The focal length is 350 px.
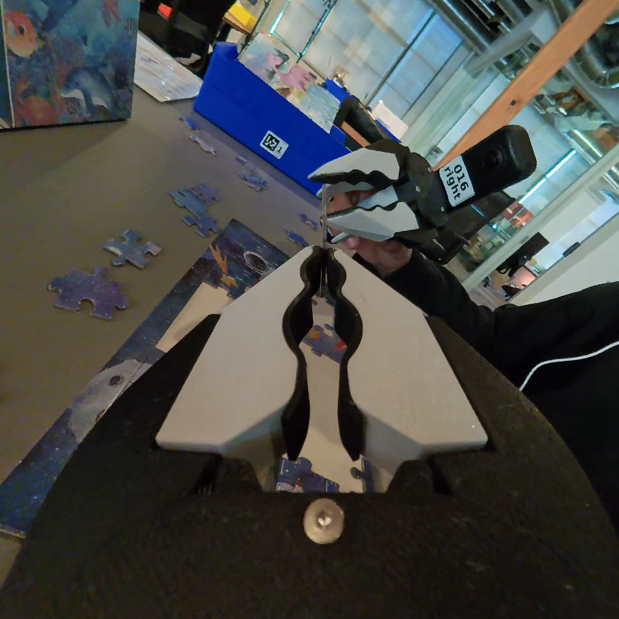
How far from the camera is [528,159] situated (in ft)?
0.836

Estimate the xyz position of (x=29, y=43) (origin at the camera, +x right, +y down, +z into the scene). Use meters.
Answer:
(-0.195, -0.188, 0.242)

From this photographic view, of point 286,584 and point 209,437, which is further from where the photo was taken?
point 209,437

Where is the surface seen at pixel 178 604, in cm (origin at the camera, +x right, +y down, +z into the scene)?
(-1.6, 3.6, 4.6)

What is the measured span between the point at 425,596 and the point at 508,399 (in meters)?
0.042

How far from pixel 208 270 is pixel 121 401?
0.219m

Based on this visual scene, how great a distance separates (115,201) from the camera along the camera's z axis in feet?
0.904

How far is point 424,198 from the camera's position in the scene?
29.8 centimetres

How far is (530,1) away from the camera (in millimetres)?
3162

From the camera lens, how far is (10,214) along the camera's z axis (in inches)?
8.29

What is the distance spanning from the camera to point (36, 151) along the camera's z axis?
0.259 m

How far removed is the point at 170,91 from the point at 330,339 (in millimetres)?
478

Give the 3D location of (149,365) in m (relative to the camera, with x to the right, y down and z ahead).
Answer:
(-0.086, 0.029, 0.198)

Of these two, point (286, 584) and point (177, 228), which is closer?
point (286, 584)

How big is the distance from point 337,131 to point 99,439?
796 millimetres

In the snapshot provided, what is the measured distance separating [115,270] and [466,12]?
247.35 inches

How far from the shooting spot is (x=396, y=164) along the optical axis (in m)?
0.285

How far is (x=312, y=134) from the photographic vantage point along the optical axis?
0.560m

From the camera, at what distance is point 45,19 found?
246 millimetres

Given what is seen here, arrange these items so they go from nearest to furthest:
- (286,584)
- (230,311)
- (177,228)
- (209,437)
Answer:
(286,584) < (209,437) < (230,311) < (177,228)

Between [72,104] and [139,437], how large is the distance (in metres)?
0.349

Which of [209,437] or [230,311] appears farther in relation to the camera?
[230,311]

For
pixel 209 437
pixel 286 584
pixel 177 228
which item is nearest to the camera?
pixel 286 584
